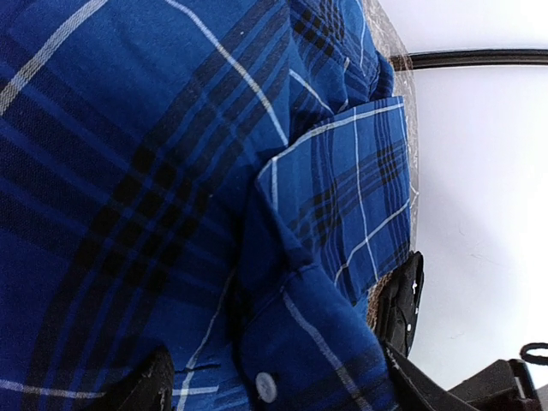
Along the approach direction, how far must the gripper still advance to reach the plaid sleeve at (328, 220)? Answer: It's 10.6 cm.
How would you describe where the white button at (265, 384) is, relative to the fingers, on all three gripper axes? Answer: To get to the white button at (265, 384): 0.3 cm to the left, 0.3 cm down and 0.8 cm back.
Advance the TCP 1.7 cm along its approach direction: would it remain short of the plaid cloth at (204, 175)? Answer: Yes
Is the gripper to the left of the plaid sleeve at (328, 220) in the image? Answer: Yes
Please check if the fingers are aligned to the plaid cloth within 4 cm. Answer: No
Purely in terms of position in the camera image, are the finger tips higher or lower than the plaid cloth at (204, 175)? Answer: The finger tips are lower in the camera image.
